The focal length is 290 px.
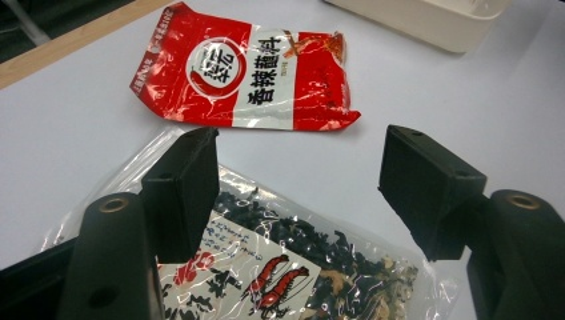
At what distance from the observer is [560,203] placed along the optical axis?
246 mm

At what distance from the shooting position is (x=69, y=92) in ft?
0.997

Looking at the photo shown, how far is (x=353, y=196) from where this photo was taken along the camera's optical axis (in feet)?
0.795

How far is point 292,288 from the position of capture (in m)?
0.181

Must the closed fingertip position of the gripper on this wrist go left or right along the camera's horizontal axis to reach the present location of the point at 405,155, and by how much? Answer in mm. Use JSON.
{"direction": "right", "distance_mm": 35}

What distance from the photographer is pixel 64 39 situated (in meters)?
0.377

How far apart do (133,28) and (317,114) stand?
267 millimetres

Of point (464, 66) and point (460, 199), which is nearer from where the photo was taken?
point (460, 199)

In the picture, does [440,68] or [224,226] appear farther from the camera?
[440,68]

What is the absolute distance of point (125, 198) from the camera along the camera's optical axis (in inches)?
2.97

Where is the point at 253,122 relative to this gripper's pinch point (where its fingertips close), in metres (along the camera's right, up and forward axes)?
(-0.032, 0.032, 0.172)

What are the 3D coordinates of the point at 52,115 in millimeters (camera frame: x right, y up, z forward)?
(-230, 45, 286)

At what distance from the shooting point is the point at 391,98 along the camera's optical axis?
30.7cm

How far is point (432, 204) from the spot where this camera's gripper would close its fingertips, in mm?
49

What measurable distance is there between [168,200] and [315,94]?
0.747ft

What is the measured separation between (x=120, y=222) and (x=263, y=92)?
24.0cm

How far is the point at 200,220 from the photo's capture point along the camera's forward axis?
0.293 feet

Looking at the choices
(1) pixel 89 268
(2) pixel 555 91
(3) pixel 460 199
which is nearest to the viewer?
(1) pixel 89 268

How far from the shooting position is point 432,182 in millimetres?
82

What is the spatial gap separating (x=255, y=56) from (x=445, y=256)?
11.58 inches

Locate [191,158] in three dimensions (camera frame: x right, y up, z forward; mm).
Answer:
(-27, 1, 85)

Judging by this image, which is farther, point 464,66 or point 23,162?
point 464,66

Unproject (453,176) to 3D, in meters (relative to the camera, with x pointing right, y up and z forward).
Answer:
(0.045, -0.004, 0.075)

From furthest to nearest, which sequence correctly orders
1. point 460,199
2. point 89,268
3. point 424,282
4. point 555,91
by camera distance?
point 555,91
point 424,282
point 460,199
point 89,268

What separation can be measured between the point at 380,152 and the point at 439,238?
0.196 metres

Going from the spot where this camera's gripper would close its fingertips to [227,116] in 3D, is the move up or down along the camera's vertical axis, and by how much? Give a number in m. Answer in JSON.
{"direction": "up", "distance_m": 0.037}

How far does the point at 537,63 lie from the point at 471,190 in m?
0.389
